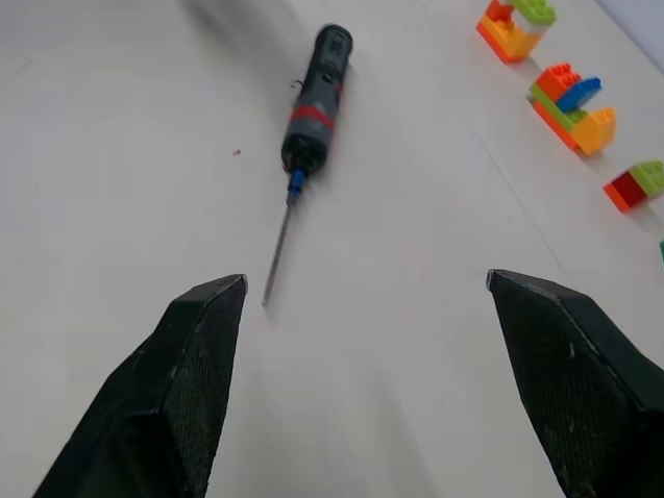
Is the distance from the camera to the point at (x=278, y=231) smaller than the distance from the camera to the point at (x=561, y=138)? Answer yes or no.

yes

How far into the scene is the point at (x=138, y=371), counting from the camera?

61 mm

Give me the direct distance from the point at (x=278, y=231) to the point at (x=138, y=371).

207 mm

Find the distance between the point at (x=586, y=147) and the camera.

411 mm

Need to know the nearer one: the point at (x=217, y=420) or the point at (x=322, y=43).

the point at (x=217, y=420)

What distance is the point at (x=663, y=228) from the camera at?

412 mm

